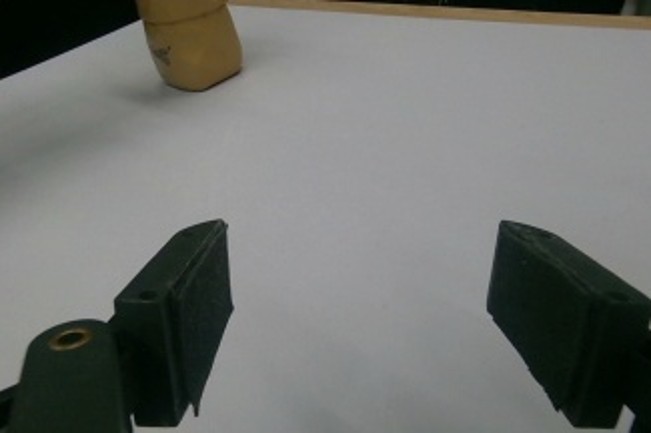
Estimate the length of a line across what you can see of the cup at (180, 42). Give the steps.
Real span ≈ 7.2 cm
Edge pixels: (151, 50), (234, 28)
Apparent span = √((234 − 151)² + (50 − 28)²) = 86 px
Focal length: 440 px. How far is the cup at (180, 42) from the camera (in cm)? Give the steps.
Distance = focal length × real span ÷ apparent span = 440 × 7.2 ÷ 86 = 36.8 cm
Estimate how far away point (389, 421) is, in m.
0.143
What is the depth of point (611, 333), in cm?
7.1
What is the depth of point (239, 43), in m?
0.381
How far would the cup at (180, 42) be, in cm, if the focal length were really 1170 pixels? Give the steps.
Distance = focal length × real span ÷ apparent span = 1170 × 7.2 ÷ 86 = 98.0 cm
